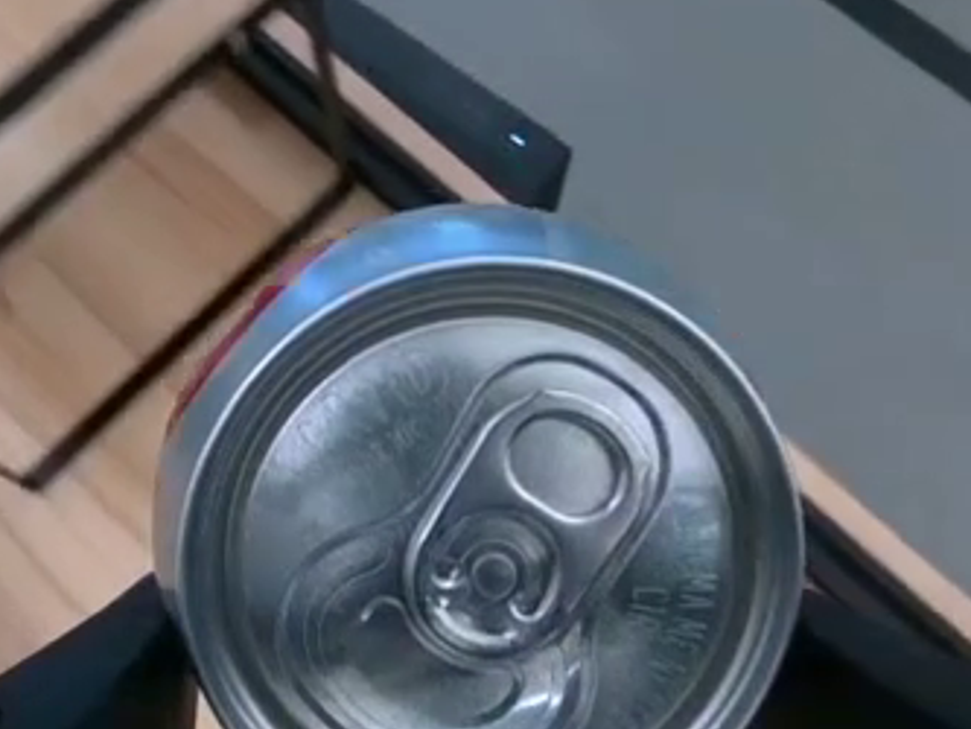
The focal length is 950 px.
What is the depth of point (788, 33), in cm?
141.8
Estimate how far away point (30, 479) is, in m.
0.417
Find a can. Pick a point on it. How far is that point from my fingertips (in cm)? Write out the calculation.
Where the fingertips would meet: pixel (474, 604), depth ≈ 10.9 cm
Can: pixel (482, 511), depth ≈ 8.6 cm
Forward = object depth - fingertip depth = 8.6 - 10.9 = -2.3 cm
Right of the fingertips ≈ -0.2 cm
Down from the fingertips ≈ -1.2 cm
Distance = sqrt(forward^2 + right^2 + down^2) = sqrt((-2.3)^2 + (-0.2)^2 + (-1.2)^2) = 2.6 cm
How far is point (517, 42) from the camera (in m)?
1.436
